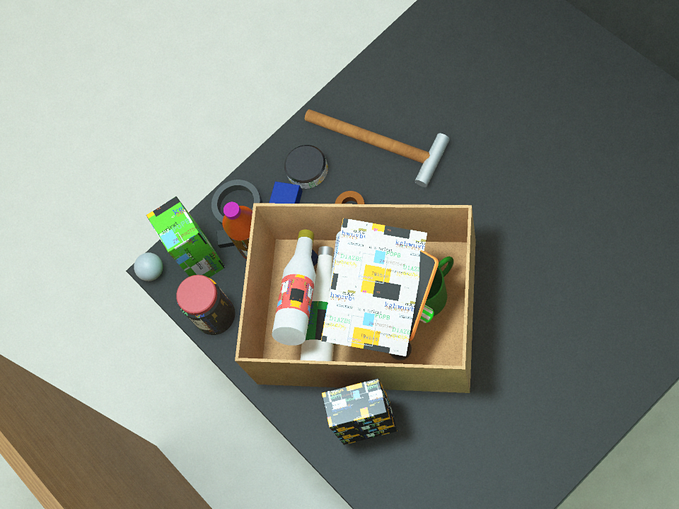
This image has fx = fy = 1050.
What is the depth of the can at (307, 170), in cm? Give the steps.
True size ~ 9.0 cm
Endpoints: (296, 147), (315, 186)
Apparent size = sqrt((315 - 296)**2 + (186 - 147)**2) = 43 px
Distance = focal length * true size / apparent size = 1050 * 9.0 / 43 = 219.8 cm
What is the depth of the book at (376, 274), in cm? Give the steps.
True size ~ 22.0 cm
Endpoints: (363, 348), (385, 225)
Apparent size = sqrt((385 - 363)**2 + (348 - 225)**2) = 125 px
Distance = focal length * true size / apparent size = 1050 * 22.0 / 125 = 184.8 cm
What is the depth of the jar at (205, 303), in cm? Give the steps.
True size ~ 7.8 cm
Endpoints: (190, 319), (221, 289)
Apparent size = sqrt((221 - 190)**2 + (319 - 289)**2) = 43 px
Distance = focal length * true size / apparent size = 1050 * 7.8 / 43 = 190.5 cm
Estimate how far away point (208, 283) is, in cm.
193.3
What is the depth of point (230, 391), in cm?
289.7
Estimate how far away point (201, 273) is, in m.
2.053
